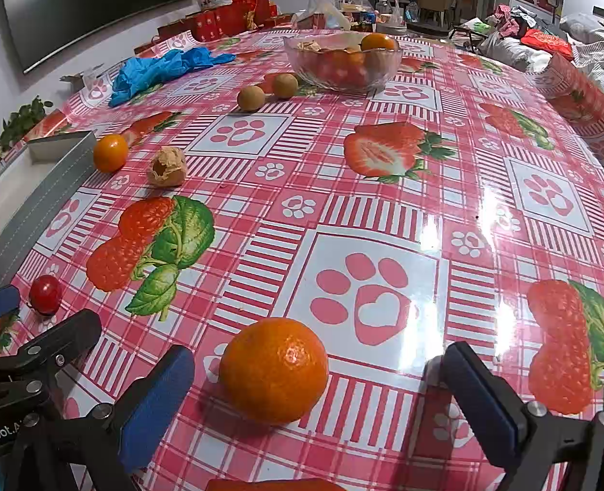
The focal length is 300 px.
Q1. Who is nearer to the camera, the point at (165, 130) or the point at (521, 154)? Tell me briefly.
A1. I'd say the point at (521, 154).

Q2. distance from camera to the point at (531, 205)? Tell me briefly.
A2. It's about 158 millimetres away.

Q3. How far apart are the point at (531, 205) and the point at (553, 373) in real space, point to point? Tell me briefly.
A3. 118 millimetres or so.

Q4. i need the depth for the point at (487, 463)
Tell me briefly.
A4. Close to 74 millimetres.

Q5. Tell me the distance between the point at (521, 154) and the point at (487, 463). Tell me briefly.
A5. Approximately 237 millimetres.

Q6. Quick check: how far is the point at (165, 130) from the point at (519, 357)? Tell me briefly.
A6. Somewhere around 322 millimetres.

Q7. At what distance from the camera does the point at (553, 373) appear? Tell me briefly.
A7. 90 millimetres or so.

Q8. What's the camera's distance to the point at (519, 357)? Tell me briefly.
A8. Maybe 99 millimetres.

